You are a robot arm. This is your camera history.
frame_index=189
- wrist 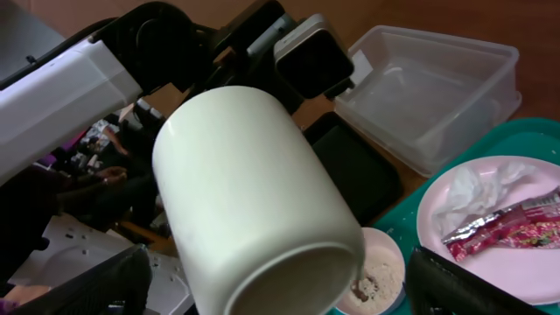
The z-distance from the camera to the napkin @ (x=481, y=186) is 0.365 m.
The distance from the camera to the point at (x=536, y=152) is 0.369 m.
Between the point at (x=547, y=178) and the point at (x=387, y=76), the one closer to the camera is the point at (x=547, y=178).
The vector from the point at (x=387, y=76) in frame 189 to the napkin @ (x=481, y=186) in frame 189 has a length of 0.352 m.
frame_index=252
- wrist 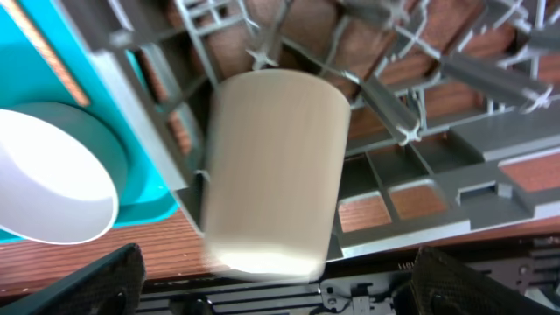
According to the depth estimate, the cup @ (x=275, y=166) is 0.122 m from the camera.
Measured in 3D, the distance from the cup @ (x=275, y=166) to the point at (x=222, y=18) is 0.112 m.
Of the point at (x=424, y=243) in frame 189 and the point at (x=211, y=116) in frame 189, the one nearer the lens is the point at (x=211, y=116) in frame 189.
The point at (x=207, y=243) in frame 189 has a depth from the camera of 0.085 m.
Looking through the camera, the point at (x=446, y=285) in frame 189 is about 0.073 m away.
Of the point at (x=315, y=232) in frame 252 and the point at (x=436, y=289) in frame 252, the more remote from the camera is the point at (x=315, y=232) in frame 252.
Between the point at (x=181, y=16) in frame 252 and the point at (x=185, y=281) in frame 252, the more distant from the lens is the point at (x=185, y=281) in frame 252.
